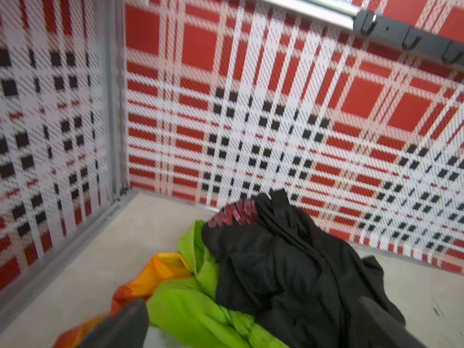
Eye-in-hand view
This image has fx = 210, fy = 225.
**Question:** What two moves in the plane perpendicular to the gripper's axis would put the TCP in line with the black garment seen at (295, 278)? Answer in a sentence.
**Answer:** To center the black garment seen at (295, 278) on the tool axis, the gripper moves 53mm right and 97mm down.

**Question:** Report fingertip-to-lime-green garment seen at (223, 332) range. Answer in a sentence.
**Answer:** The distance separating the lime-green garment seen at (223, 332) from the fingertips is 147mm.

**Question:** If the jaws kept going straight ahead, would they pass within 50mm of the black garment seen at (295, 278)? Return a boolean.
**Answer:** False

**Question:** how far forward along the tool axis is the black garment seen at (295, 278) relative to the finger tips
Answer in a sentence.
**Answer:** Projected onto the approach axis, the distance from the fingertips to the black garment seen at (295, 278) comes to 106mm.

